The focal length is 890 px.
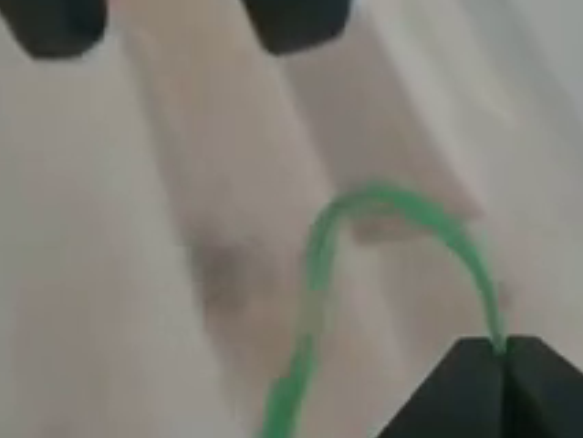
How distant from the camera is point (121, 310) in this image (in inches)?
8.71

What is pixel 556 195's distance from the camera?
10.17 inches

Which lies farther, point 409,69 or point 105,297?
point 409,69

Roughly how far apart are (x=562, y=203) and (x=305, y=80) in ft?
0.280

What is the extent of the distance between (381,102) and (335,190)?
36mm

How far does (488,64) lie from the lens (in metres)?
0.282

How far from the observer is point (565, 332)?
0.771 feet

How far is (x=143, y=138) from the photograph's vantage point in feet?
0.812

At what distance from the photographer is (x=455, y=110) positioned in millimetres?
269

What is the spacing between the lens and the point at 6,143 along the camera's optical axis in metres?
0.241

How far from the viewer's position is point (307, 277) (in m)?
0.233

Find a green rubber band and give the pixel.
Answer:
[379,195]

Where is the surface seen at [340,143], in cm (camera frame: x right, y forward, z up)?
(1.5, 25.7, 2.2)

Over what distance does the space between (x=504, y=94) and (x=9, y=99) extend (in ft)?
0.475

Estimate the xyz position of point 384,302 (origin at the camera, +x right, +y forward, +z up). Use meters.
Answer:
(0.025, 0.232, -0.022)

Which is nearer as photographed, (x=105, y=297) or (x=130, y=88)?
(x=105, y=297)

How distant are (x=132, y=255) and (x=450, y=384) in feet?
0.497

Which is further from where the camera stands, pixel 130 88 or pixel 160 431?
pixel 130 88
